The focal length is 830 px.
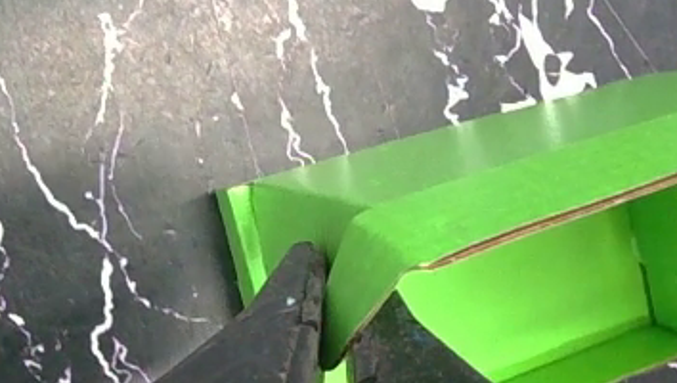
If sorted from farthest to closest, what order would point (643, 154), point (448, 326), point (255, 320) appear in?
point (448, 326), point (643, 154), point (255, 320)

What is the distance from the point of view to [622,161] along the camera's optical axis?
0.131 m

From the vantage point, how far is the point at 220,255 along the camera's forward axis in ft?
0.719

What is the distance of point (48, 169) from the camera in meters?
0.205

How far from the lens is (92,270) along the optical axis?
0.685ft

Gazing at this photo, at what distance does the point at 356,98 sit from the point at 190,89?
0.046 metres

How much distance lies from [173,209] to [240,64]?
0.137ft

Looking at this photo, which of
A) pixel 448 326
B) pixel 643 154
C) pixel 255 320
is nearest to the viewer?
pixel 255 320

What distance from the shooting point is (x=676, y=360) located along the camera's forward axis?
0.246 meters

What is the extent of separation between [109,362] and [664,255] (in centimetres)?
16.3

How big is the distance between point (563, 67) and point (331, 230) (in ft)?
0.440

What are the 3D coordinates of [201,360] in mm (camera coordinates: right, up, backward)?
(-15, -19, -94)

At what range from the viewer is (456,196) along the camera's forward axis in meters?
0.130

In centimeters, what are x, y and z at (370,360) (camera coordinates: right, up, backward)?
(0.4, -1.9, -9.4)

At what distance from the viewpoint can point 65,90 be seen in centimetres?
20.5

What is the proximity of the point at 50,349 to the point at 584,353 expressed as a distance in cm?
15.2

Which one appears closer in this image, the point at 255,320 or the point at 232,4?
the point at 255,320

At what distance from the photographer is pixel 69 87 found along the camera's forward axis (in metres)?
0.205

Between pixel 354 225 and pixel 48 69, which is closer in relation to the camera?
pixel 354 225

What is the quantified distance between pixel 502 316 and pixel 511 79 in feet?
0.228

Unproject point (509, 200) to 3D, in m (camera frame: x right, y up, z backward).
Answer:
(0.026, -0.001, -0.126)

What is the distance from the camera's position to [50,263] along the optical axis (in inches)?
8.09
